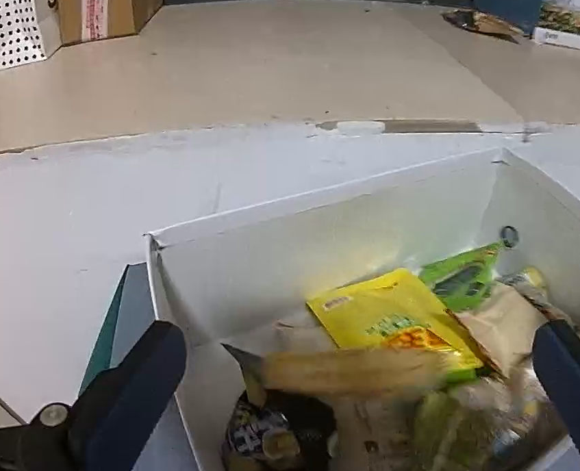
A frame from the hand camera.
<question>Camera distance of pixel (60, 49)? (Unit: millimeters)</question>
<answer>It's 511 millimeters away.</answer>
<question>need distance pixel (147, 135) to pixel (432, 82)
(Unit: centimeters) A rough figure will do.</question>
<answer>Around 28 centimeters, point to point.</answer>
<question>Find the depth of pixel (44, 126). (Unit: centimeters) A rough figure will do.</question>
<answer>The depth is 33 centimeters.</answer>
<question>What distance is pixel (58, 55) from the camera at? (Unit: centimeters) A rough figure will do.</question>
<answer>It's about 49 centimeters away.</answer>
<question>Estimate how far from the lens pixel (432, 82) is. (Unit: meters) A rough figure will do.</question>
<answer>About 0.39 meters.</answer>
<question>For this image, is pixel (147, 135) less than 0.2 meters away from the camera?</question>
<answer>No</answer>
